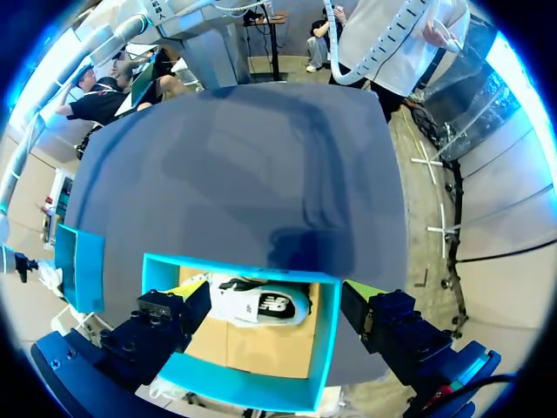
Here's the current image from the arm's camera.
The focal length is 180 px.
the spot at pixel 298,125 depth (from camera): 0.507m.
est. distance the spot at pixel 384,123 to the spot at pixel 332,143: 0.233m.
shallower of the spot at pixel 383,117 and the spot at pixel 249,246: The spot at pixel 249,246.
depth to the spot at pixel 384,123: 0.495m.
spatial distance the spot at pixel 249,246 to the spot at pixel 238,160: 0.237m.
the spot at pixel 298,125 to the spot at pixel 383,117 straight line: 0.316m.
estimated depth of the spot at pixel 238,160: 0.490m.
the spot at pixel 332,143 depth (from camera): 0.483m.
